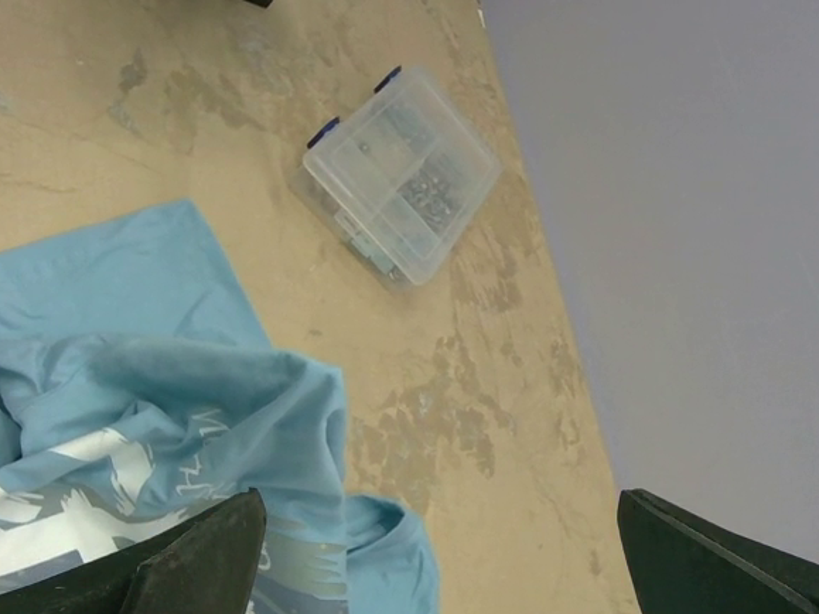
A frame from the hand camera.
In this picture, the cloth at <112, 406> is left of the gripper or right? left
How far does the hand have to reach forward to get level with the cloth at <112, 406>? 5.0 in
